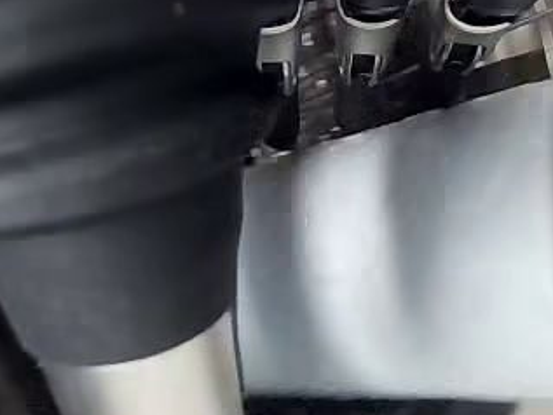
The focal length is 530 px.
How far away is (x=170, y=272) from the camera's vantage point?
2.48 inches

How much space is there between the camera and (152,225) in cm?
6.0

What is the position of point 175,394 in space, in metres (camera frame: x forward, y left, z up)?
(0.066, 0.013, -0.025)

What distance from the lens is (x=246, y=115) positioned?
0.062 metres

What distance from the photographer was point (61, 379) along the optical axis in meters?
0.066

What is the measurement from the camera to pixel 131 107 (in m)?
0.054

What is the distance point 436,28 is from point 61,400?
4.82 inches

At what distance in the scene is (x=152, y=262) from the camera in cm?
6.1

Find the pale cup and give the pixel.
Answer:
(424, 243)

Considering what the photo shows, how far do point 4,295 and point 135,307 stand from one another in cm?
1.6

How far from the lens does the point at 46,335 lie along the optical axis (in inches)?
2.47

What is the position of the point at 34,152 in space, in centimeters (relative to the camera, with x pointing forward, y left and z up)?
(5.4, 2.5, 0.6)

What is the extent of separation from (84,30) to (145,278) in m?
0.028

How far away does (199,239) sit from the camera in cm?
6.5

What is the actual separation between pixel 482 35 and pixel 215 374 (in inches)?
4.19
